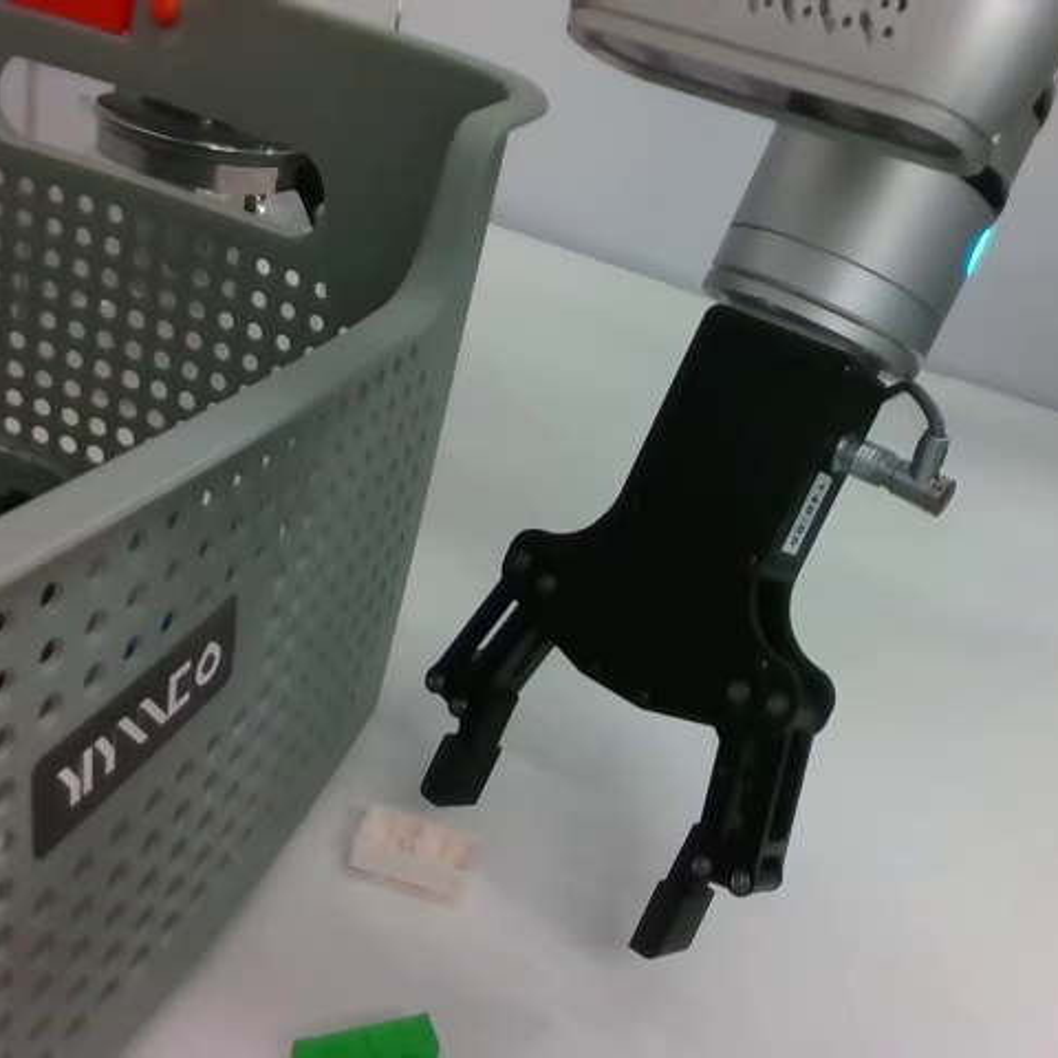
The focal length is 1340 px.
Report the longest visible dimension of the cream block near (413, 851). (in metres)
0.031 m.
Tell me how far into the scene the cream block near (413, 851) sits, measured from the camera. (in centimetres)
35.2 cm.
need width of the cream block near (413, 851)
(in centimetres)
1.9 cm.
